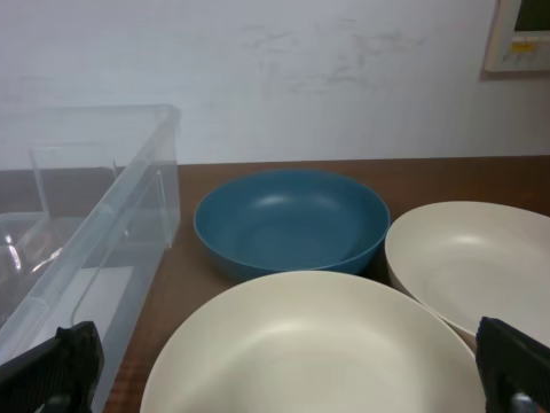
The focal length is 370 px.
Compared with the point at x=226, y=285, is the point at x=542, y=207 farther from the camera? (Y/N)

Y

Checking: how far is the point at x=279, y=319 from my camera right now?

About 0.293 meters.

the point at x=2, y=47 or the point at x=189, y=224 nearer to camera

The point at x=189, y=224 is closest.

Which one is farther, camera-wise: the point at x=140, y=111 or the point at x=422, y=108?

That would be the point at x=422, y=108.

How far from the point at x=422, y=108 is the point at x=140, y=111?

Around 0.406 meters.

